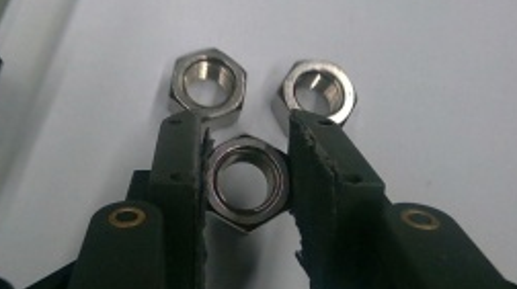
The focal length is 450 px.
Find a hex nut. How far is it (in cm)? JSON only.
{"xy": [245, 148], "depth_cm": 9.7}
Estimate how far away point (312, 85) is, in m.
0.129
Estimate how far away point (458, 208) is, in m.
0.131
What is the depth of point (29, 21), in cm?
13.9
